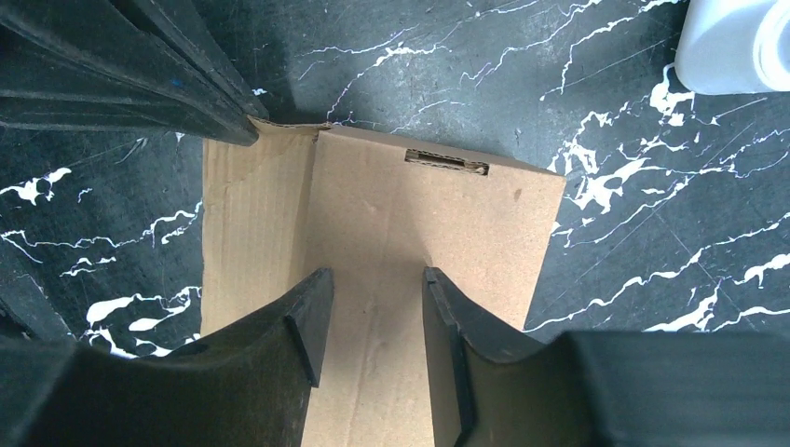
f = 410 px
To approach the white cylinder located at x=733, y=48, should a gripper at the image's centre head right or left in the picture?
Answer:
Right
Suppose the picture is rotated 360 degrees. Which side of the gripper would the white cylinder located at x=733, y=48 then be on, right or left?
Answer:
Right
